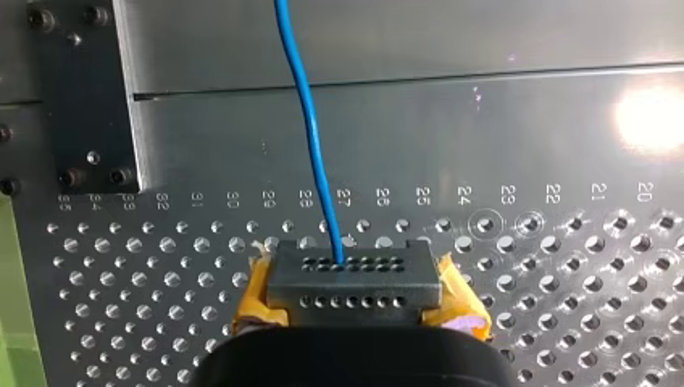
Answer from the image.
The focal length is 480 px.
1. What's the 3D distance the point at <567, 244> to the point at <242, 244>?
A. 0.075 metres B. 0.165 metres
B.
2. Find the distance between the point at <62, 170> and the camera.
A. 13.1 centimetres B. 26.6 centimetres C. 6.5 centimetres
B.
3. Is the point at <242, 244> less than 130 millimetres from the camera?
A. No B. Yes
A.
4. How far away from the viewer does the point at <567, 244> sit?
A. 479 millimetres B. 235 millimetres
B.
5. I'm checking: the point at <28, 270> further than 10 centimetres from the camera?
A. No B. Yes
B.
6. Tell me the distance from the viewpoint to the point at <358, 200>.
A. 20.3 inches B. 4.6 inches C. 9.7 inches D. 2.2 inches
C.
